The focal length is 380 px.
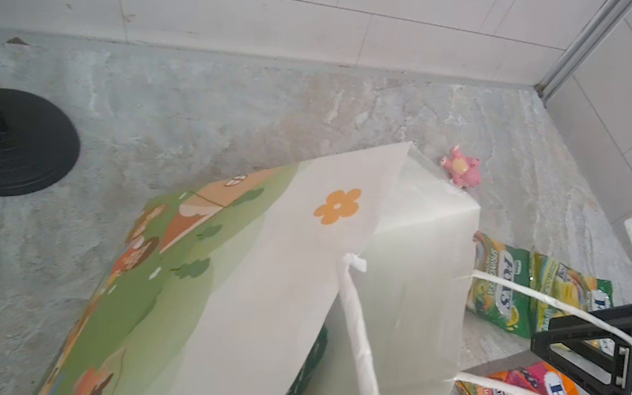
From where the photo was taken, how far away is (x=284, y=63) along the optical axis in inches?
23.67

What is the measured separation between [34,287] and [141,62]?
0.280m

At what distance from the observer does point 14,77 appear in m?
0.486

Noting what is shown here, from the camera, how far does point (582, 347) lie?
255 millimetres

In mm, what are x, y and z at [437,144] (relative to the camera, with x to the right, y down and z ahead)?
(194, -77, 595)

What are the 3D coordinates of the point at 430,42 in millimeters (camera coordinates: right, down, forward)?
(202, -247, 672)

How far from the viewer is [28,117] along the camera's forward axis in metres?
0.447

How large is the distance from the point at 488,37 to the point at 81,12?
0.606m

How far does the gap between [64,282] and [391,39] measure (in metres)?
0.544

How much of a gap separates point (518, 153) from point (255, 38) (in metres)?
0.462

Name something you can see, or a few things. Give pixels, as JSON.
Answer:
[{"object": "paper bag", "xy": [236, 344]}]

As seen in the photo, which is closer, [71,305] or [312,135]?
[71,305]

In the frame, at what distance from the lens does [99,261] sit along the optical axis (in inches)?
15.55

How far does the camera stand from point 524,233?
0.542 meters

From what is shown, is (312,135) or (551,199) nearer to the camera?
(312,135)

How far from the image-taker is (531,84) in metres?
0.805

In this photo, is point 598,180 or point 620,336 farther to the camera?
point 598,180

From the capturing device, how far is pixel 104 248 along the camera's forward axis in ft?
1.321
